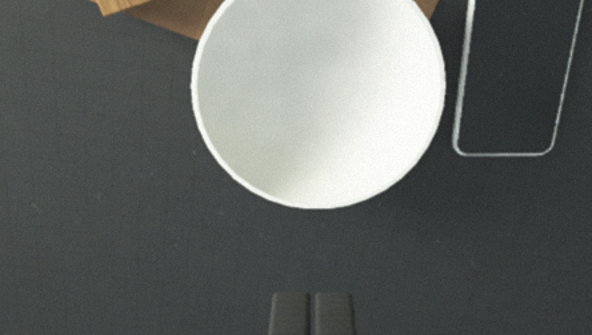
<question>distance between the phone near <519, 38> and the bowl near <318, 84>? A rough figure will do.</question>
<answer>distance from the phone near <519, 38> to the bowl near <318, 84> is roughly 14 centimeters</answer>
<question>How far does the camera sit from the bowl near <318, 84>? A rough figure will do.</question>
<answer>The distance between the camera and the bowl near <318, 84> comes out to 37 centimeters.</answer>
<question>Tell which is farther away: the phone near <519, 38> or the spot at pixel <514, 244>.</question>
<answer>Of the phone near <519, 38> and the spot at pixel <514, 244>, the more remote from the camera is the spot at pixel <514, 244>.</answer>
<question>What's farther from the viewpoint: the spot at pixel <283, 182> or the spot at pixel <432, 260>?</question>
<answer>Of the two, the spot at pixel <283, 182> and the spot at pixel <432, 260>, the farther is the spot at pixel <432, 260>.</answer>
